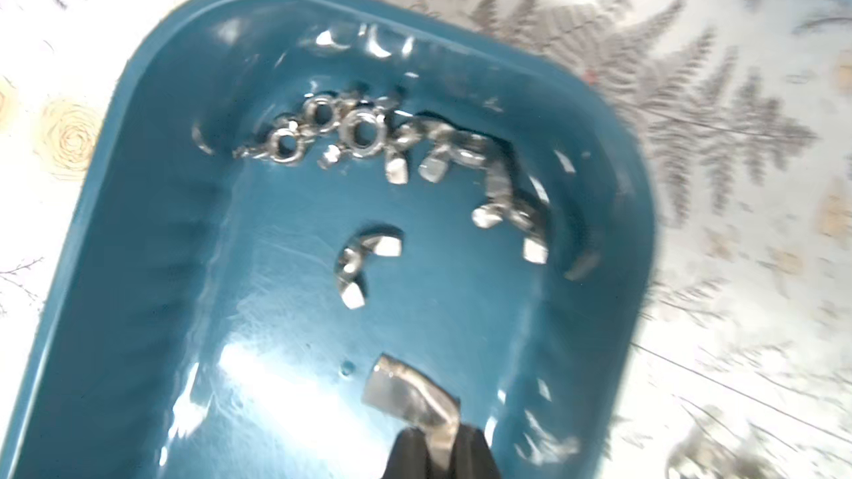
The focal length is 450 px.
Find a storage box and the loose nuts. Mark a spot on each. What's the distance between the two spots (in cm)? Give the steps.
Storage box: at (109, 317), depth: about 15.2 cm
Loose nuts: at (393, 141), depth: about 18.4 cm
Gap in the image plane: about 11.0 cm
Depth gap = 18.4 - 15.2 = 3.2 cm
Total distance = sqrt(gap in the image plane^2 + depth gap^2) = sqrt(11.0^2 + 3.2^2) = 11.5 cm
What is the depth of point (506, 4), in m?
0.195
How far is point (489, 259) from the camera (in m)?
0.188
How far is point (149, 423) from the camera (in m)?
0.185
